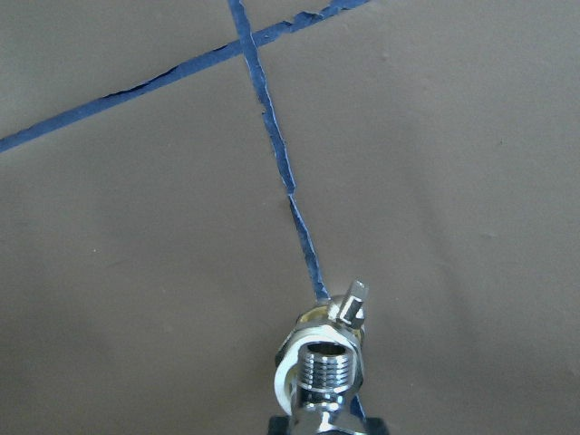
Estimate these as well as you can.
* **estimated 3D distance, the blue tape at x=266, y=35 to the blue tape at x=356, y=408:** 253 mm
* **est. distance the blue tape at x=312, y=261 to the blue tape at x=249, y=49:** 148 mm
